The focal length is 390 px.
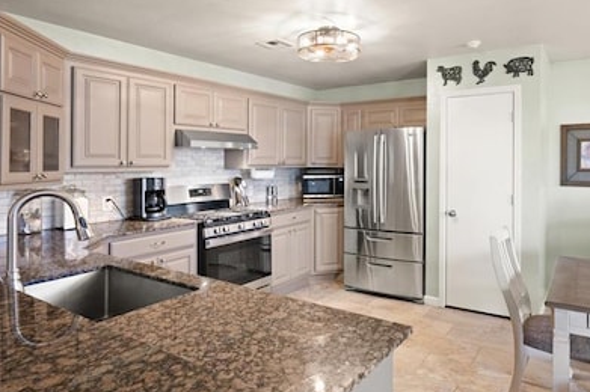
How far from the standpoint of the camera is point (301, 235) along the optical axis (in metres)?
4.50

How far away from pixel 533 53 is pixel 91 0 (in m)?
3.28

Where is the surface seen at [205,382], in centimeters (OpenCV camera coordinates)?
(-12, 27, 64)

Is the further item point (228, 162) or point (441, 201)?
point (228, 162)

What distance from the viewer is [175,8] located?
2.63 m

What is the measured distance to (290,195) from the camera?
5227mm

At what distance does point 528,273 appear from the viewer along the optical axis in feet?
10.7

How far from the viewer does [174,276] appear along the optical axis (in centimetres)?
175

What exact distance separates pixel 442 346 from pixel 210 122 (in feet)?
9.28

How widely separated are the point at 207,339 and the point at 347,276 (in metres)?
3.32

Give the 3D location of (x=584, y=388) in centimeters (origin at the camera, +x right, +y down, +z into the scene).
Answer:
(181, 120, 228)

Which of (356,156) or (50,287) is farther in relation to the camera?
(356,156)

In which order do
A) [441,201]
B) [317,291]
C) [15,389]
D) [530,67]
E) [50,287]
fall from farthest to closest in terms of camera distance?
[317,291] > [441,201] > [530,67] > [50,287] > [15,389]

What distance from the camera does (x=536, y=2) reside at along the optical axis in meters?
2.15

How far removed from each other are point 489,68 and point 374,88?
1.65m

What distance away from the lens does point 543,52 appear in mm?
3027

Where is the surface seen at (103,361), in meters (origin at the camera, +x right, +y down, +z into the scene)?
(-0.30, 0.26, 0.73)

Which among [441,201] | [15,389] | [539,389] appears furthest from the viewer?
[441,201]

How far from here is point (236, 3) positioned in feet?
8.13

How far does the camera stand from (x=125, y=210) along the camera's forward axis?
3.70 m

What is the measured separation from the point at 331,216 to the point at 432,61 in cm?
211

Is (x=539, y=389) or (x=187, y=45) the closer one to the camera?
(x=539, y=389)

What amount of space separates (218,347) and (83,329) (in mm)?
330
